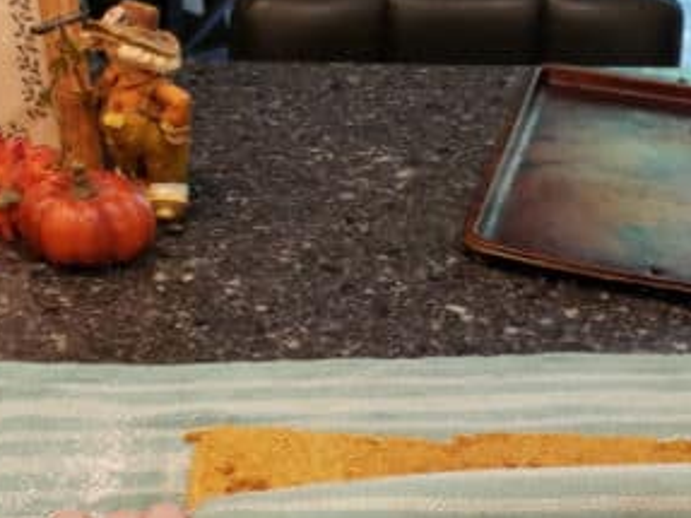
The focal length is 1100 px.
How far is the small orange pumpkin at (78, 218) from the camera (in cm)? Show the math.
Edges: (16, 218), (157, 218)
True size ≈ 11.9 cm
Size in the image = 157 − 16 = 141 px
Depth = focal length × true size ÷ size in the image = 1100 × 11.9 ÷ 141 = 92.8 cm
